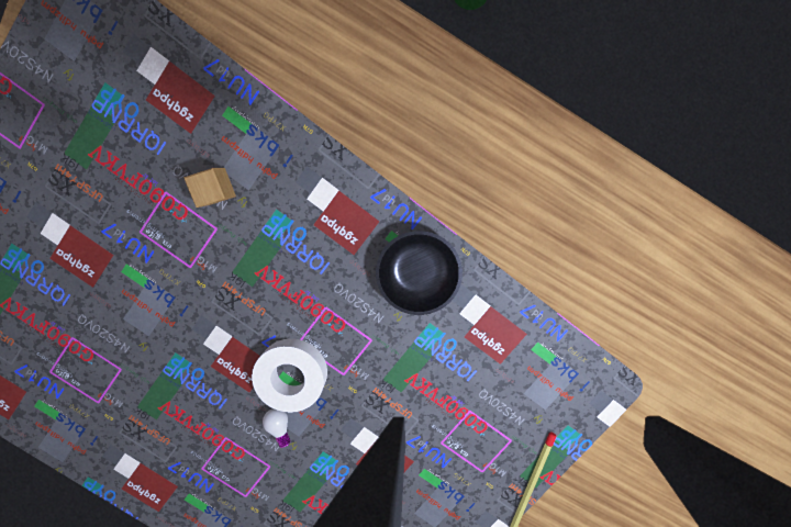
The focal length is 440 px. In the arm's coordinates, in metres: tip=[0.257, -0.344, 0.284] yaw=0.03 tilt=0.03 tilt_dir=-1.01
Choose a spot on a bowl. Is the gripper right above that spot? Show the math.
Bowl: at (419, 272)
Going straight down, the gripper lands at: (454, 259)
Offset right in the picture ≈ -0.030 m
Offset up in the picture ≈ -0.014 m
Picture right, in the arm's axes = (cos(yaw), sin(yaw)) = (cos(0.03), sin(0.03)) = (1.000, 0.030)
Picture up, in the arm's axes = (-sin(yaw), cos(yaw)) = (-0.030, 1.000)
Move = offset right · picture right + offset up · picture up = -0.030 · (1.000, 0.030) + (-0.014) · (-0.030, 1.000) = (-0.030, -0.015) m
Goal = tip + move = (0.257, -0.344) + (-0.030, -0.015) = (0.227, -0.359) m
Distance to move = √((-0.030)² + (-0.015)²) = 0.034 m
Lined up (within 0.02 m)? 0.034 ≥ 0.02, so no
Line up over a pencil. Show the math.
Pencil: at (534, 479)
Going straight down, the gripper lands at: (454, 259)
Offset right in the picture ≈ 0.081 m
Offset up in the picture ≈ -0.228 m
Picture right, in the arm's axes = (cos(yaw), sin(yaw)) = (cos(0.03), sin(0.03)) = (1.000, 0.030)
Picture up, in the arm's axes = (-sin(yaw), cos(yaw)) = (-0.030, 1.000)
Move = offset right · picture right + offset up · picture up = 0.081 · (1.000, 0.030) + (-0.228) · (-0.030, 1.000) = (0.088, -0.226) m
Goal = tip + move = (0.257, -0.344) + (0.088, -0.226) = (0.345, -0.570) m
Distance to move = √(0.088² + (-0.226)²) = 0.243 m
Already lined up (within 0.02 m)? 0.243 ≥ 0.02, so no
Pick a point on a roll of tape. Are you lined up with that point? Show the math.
Roll of tape: at (283, 391)
Going straight down, the gripper lands at: (454, 259)
Offset right in the picture ≈ -0.160 m
Offset up in the picture ≈ -0.124 m
Picture right, in the arm's axes = (cos(yaw), sin(yaw)) = (cos(0.03), sin(0.03)) = (1.000, 0.030)
Picture up, in the arm's axes = (-sin(yaw), cos(yaw)) = (-0.030, 1.000)
Move = offset right · picture right + offset up · picture up = -0.160 · (1.000, 0.030) + (-0.124) · (-0.030, 1.000) = (-0.156, -0.129) m
Goal = tip + move = (0.257, -0.344) + (-0.156, -0.129) = (0.101, -0.473) m
Distance to move = √((-0.156)² + (-0.129)²) = 0.202 m
Lined up (within 0.02 m)? 0.202 ≥ 0.02, so no
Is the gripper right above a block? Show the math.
Block: at (210, 187)
Going straight down, the gripper lands at: (454, 259)
Offset right in the picture ≈ -0.200 m
Offset up in the picture ≈ 0.067 m
Picture right, in the arm's axes = (cos(yaw), sin(yaw)) = (cos(0.03), sin(0.03)) = (1.000, 0.030)
Picture up, in the arm's axes = (-sin(yaw), cos(yaw)) = (-0.030, 1.000)
Move = offset right · picture right + offset up · picture up = -0.200 · (1.000, 0.030) + 0.067 · (-0.030, 1.000) = (-0.202, 0.061) m
Goal = tip + move = (0.257, -0.344) + (-0.202, 0.061) = (0.055, -0.283) m
Distance to move = √((-0.202)² + 0.061²) = 0.211 m
Lined up (within 0.02 m)? 0.211 ≥ 0.02, so no
